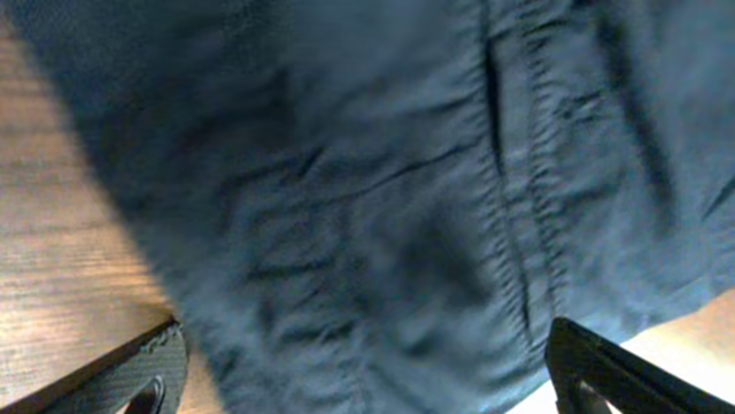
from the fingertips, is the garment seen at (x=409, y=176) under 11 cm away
yes

